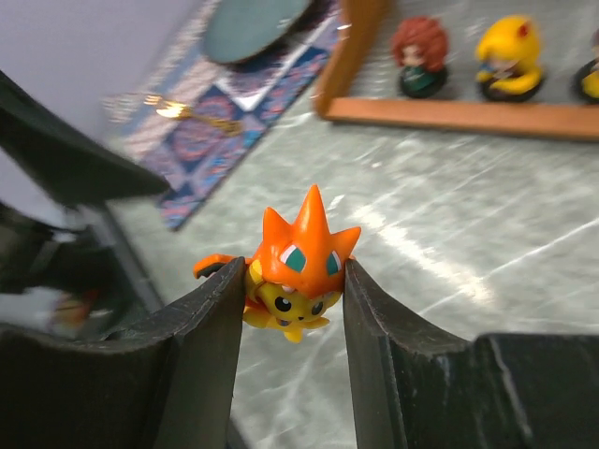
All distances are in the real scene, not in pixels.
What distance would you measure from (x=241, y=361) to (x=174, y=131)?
56.1 cm

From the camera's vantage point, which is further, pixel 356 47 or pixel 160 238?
pixel 160 238

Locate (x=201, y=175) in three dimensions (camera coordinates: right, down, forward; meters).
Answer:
(-0.134, -0.060, 0.468)

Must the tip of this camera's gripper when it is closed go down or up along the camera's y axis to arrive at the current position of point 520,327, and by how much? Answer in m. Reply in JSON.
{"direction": "down", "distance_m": 0.051}

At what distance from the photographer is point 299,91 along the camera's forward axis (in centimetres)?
43.8

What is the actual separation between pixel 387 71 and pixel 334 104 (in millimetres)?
69

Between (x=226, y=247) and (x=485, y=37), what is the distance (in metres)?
0.30

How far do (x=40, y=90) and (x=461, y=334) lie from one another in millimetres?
717

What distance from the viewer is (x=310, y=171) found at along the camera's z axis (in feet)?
1.26

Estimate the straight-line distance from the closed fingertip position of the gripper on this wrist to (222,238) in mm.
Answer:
278

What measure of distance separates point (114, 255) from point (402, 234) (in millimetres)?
394

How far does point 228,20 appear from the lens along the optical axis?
57.3 centimetres

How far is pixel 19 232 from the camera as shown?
0.39 meters

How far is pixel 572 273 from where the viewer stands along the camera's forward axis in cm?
23.6

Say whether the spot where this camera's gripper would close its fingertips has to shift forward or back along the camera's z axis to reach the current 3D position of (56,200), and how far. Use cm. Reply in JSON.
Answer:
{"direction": "forward", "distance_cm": 5.9}

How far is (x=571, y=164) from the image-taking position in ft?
0.86

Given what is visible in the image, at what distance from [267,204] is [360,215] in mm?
112

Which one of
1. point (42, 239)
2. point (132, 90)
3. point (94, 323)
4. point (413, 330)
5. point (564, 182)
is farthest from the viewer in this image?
point (132, 90)

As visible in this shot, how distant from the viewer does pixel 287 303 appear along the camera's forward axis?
0.10 m

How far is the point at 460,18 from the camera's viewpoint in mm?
361

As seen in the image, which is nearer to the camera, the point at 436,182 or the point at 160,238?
the point at 436,182

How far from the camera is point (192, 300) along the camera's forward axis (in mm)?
99

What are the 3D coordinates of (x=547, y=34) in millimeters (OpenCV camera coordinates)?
(205, -160, 309)

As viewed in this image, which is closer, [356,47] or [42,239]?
[356,47]

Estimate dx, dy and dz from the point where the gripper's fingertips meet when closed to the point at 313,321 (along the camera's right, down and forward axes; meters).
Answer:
(0.007, 0.004, -0.064)

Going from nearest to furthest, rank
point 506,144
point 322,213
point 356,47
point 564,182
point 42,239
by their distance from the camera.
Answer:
1. point 322,213
2. point 564,182
3. point 506,144
4. point 356,47
5. point 42,239

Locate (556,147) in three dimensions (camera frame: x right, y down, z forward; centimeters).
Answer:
(18.6, -5.6, 27.1)
